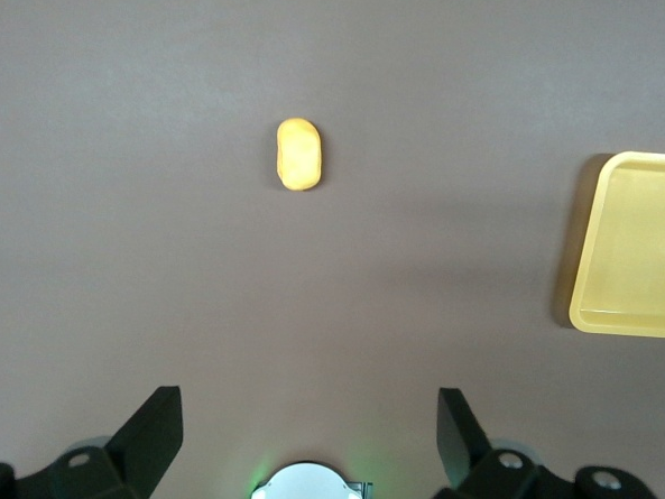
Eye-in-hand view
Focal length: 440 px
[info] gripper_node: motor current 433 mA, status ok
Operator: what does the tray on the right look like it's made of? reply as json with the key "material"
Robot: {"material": "plastic"}
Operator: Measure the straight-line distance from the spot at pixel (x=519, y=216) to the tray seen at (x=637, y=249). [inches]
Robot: Approx. 7.2 in.
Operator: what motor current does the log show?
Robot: 433 mA
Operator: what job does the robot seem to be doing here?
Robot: probably picking something up to put in a tray
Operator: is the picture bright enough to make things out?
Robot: yes, it's clear enough
